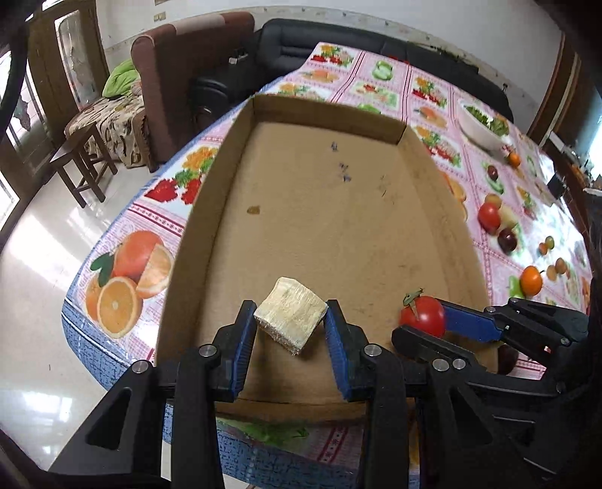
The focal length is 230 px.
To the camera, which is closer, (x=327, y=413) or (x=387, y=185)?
(x=327, y=413)

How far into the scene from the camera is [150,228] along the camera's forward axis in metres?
0.173

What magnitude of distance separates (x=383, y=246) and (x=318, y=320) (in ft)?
0.318

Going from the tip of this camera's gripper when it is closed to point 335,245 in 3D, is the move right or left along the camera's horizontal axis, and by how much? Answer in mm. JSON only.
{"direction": "right", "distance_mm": 35}

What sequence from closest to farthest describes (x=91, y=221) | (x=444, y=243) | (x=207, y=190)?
1. (x=207, y=190)
2. (x=444, y=243)
3. (x=91, y=221)

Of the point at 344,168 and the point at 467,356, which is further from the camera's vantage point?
the point at 344,168

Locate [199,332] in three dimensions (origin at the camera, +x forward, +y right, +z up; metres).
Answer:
(0.131, -0.056, -0.054)

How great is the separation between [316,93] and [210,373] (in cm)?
42.0

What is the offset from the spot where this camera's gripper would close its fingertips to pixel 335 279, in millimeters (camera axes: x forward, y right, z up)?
(28, 32, 12)

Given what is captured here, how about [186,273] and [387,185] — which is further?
[387,185]

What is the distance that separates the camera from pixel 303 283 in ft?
0.509

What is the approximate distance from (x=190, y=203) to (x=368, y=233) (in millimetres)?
156

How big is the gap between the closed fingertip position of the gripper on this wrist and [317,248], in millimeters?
57

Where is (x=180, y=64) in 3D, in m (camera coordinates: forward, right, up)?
(0.860, -0.588, 0.984)

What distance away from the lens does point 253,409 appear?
94 millimetres

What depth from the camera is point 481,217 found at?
0.207 m

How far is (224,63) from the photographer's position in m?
1.131

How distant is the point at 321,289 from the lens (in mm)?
154

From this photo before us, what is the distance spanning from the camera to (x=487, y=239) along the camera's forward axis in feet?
0.664

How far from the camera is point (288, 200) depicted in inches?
7.63

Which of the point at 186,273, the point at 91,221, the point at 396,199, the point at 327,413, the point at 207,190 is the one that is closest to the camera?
the point at 327,413

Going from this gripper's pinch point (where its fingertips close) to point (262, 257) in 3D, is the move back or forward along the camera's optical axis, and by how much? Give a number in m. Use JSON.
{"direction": "forward", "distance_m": 0.033}

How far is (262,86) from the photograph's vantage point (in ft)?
3.851

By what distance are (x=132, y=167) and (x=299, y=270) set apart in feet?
5.984

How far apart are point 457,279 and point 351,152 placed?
17.6 centimetres

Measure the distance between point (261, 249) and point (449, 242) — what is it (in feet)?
0.540

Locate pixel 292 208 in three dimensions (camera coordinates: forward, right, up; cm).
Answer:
(19.0, 0.3, 3.2)
